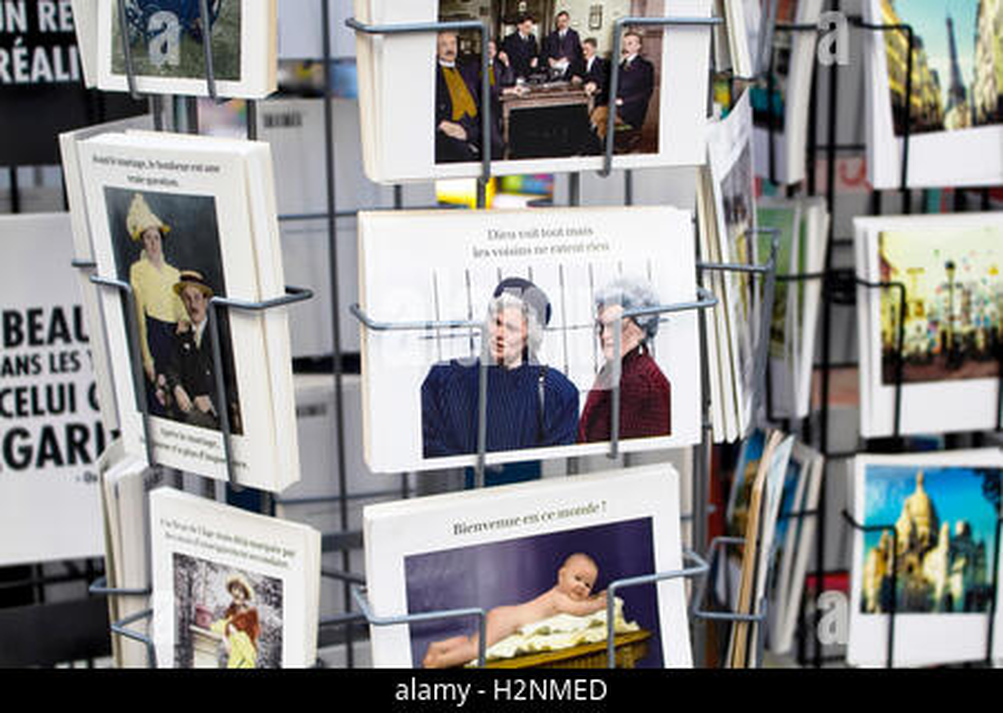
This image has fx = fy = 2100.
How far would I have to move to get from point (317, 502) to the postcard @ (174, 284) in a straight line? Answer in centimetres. 17.3 centimetres.
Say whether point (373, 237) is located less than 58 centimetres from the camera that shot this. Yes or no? No.
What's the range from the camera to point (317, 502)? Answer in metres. 1.014 metres.
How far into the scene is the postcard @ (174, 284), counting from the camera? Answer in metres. 0.881 metres.
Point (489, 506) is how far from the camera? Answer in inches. 35.0 inches.
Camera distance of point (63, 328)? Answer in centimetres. 112.6 centimetres.
